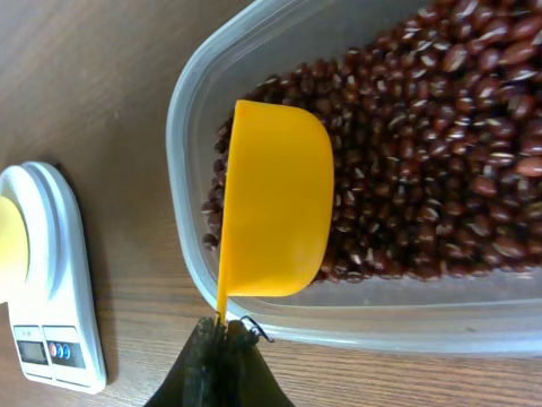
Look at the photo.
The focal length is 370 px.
Give me the width of the yellow scoop near (279, 180), please. [mm]
~30 mm
what depth is the yellow scoop near (279, 180) at
[mm]
~98 mm
how long is the yellow scoop near (279, 180)
[mm]
~56 mm
Compute the depth of the white scale in camera coordinates. [mm]
~338 mm
